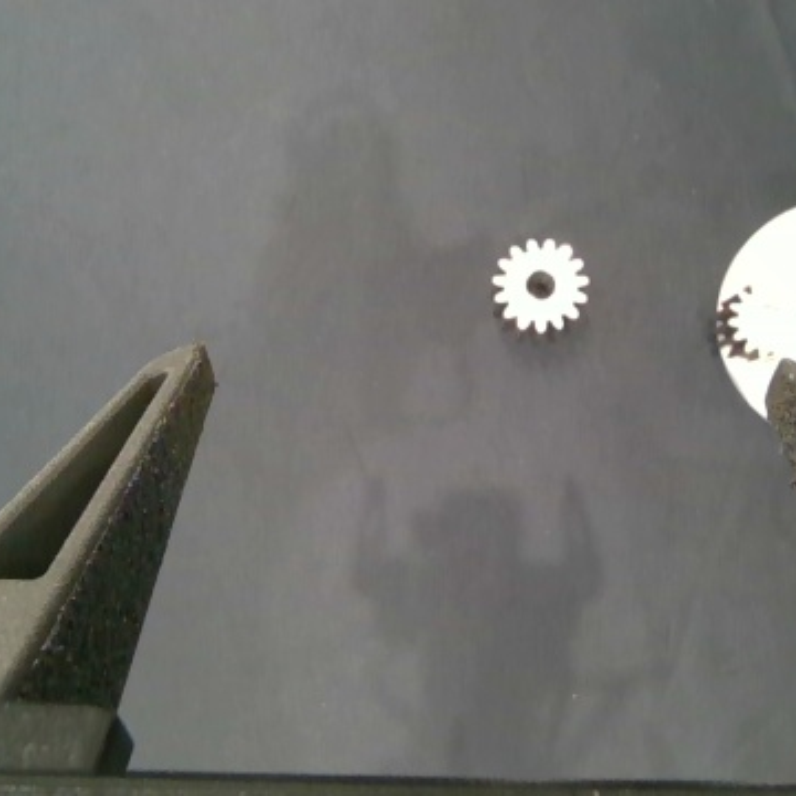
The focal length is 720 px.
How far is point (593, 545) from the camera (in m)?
0.397
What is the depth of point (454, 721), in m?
0.389
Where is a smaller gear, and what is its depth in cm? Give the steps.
Location: (542, 284)
Edge pixels: (496, 286), (584, 286)
Size in pixels = 584 - 496 = 88 px
Actual size ≈ 4.9 cm
Distance = focal length × actual size / size in pixels = 720 × 4.9 / 88 = 40.1 cm
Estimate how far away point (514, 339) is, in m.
0.408
